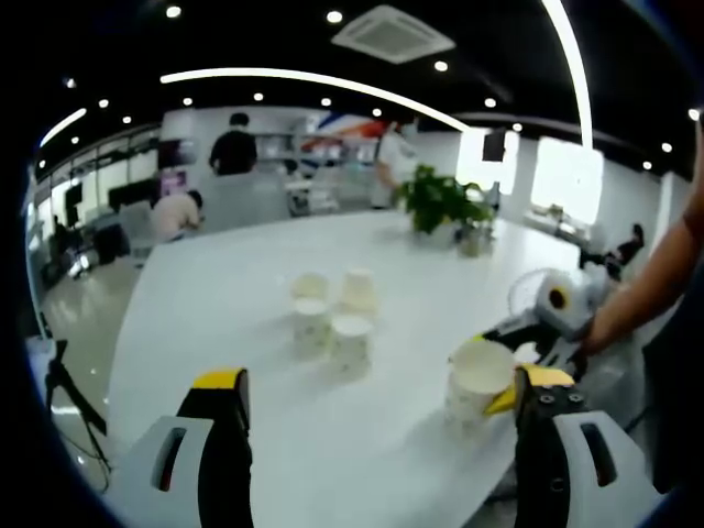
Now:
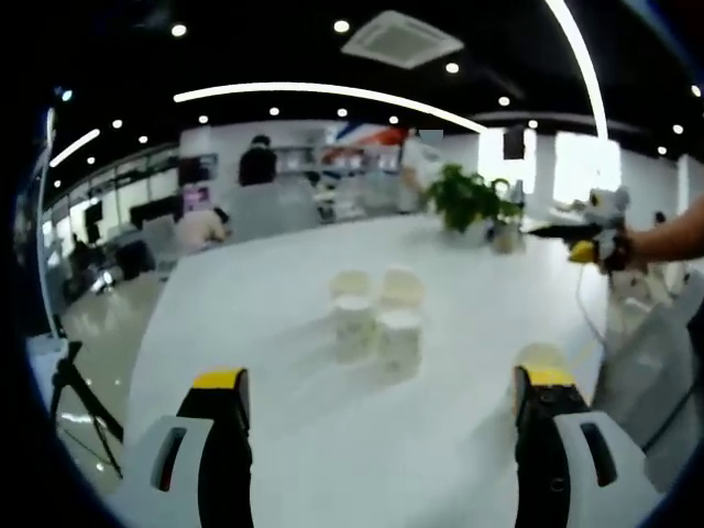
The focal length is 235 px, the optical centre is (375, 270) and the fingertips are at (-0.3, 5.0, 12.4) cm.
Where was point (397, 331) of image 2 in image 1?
[346, 337]
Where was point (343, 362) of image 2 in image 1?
[300, 361]
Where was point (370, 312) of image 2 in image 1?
[322, 318]
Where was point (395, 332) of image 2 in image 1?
[344, 338]
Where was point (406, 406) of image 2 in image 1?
[354, 406]
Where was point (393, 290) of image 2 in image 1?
[349, 295]
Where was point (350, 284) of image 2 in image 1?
[309, 287]
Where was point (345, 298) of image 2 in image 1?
[304, 301]
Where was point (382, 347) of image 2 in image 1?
[334, 349]
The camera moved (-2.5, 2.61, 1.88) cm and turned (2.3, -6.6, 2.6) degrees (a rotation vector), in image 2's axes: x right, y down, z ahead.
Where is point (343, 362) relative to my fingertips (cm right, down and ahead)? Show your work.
Same point in image 1: (300, 361)
Lens distortion: too large to triangulate
Estimated depth ≈ 32.2 cm
Right of the camera ≈ -4.6 cm
Down from the camera ≈ 13.3 cm
From the fingertips = (right, down, depth) − fingertips = (-4.6, 13.3, 32.2) − (-0.3, 5.0, 12.4) = (-4.3, 8.3, 19.8) cm
Between the fingers? no
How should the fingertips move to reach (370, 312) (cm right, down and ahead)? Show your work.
Same point in image 1: (322, 318)
Lens distortion: too large to triangulate
Estimated depth ≈ 31.2 cm
Right of the camera = (x − centre x) × depth ÷ focal length = (370 − 375) × 31.2 ÷ 235 = -0.7 cm
Down from the camera = (y − centre y) × depth ÷ focal length = (312 − 270) × 31.2 ÷ 235 = 5.6 cm
From the fingertips = (right, down, depth) − fingertips = (-0.7, 5.6, 31.2) − (-0.3, 5.0, 12.4) = (-0.4, 0.6, 18.8) cm
Between the fingers? no
